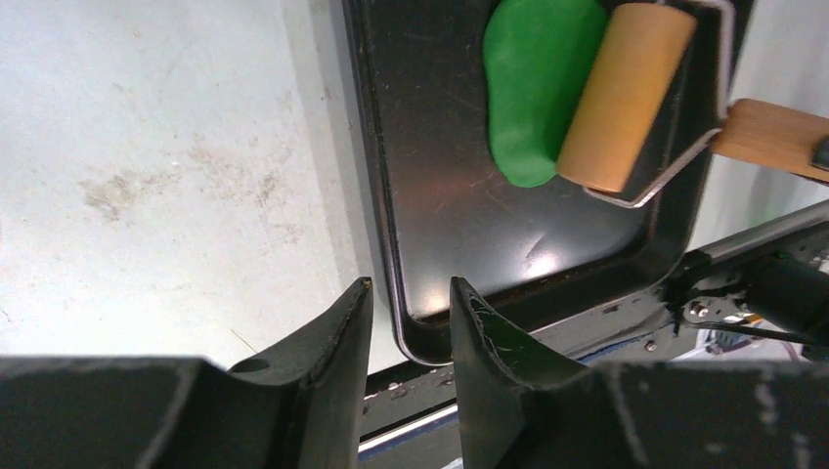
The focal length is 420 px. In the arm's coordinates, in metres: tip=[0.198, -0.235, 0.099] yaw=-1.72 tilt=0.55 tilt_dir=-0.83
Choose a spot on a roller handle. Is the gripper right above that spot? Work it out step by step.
Roller handle: pixel (772, 136)
Where the gripper would land: (348, 194)
Gap right in the image ≈ 0.184 m
Gap up in the image ≈ 0.036 m
Image right, in the arm's axes = (cos(yaw), sin(yaw)) = (cos(-1.72), sin(-1.72)) = (-0.149, -0.989)
Image up, in the arm's axes = (-sin(yaw), cos(yaw)) = (0.989, -0.149)
Move = gap right × image right + gap up × image up = 0.184 × (-0.149, -0.989) + 0.036 × (0.989, -0.149) = (0.008, -0.187) m
Goal = tip + move = (0.198, -0.235) + (0.008, -0.187) = (0.206, -0.422) m
Length of the move = √(0.008² + (-0.187)²) = 0.187 m
Lined up (within 0.02 m)? 0.187 ≥ 0.02, so no
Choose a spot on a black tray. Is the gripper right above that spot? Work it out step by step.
Black tray: pixel (556, 251)
Where the gripper would land: (348, 194)
Gap right in the image ≈ 0.151 m
Gap up in the image ≈ -0.067 m
Image right, in the arm's axes = (cos(yaw), sin(yaw)) = (cos(-1.72), sin(-1.72)) = (-0.149, -0.989)
Image up, in the arm's axes = (-sin(yaw), cos(yaw)) = (0.989, -0.149)
Move = gap right × image right + gap up × image up = 0.151 × (-0.149, -0.989) + (-0.067) × (0.989, -0.149) = (-0.089, -0.139) m
Goal = tip + move = (0.198, -0.235) + (-0.089, -0.139) = (0.109, -0.374) m
Length of the move = √((-0.089)² + (-0.139)²) = 0.165 m
Lined up (within 0.02 m)? 0.165 ≥ 0.02, so no
